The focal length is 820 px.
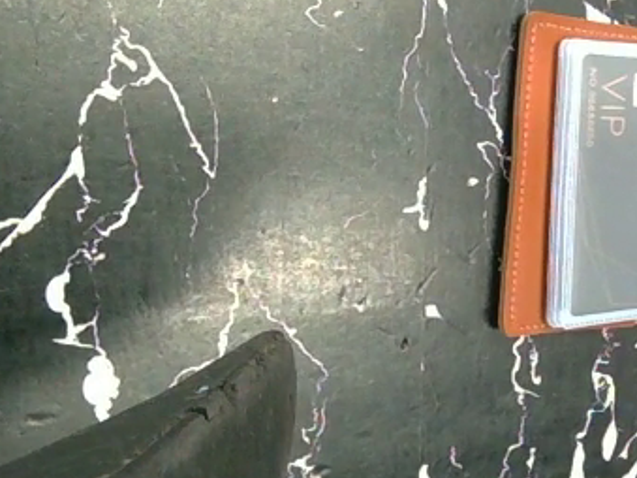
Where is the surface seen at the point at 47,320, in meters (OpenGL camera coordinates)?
(-0.065, -0.020, -0.218)

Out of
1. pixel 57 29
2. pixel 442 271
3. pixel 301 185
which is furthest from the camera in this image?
pixel 442 271

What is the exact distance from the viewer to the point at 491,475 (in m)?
0.277

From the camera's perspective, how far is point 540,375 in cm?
27.7

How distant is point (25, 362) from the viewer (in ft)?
0.716

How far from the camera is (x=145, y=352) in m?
0.228

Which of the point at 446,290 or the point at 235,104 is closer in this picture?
the point at 235,104

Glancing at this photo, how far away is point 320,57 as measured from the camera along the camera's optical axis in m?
0.230

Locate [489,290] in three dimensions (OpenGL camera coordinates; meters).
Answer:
(0.057, -0.017, -0.263)

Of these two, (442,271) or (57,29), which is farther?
(442,271)

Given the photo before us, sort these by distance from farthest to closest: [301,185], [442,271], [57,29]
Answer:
[442,271] → [301,185] → [57,29]

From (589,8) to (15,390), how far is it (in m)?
0.201

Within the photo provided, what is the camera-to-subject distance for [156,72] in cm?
21.6

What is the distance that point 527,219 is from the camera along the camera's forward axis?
256 millimetres

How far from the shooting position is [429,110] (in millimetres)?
244

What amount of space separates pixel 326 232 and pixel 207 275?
0.035 meters

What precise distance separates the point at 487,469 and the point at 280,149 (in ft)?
0.434

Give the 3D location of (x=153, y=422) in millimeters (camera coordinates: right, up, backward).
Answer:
(-20, -23, -106)

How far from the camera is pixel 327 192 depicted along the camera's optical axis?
9.35 inches

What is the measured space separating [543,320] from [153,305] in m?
0.124

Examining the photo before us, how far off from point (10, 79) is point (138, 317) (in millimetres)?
65

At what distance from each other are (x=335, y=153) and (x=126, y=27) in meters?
0.062

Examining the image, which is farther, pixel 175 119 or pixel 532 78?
pixel 532 78
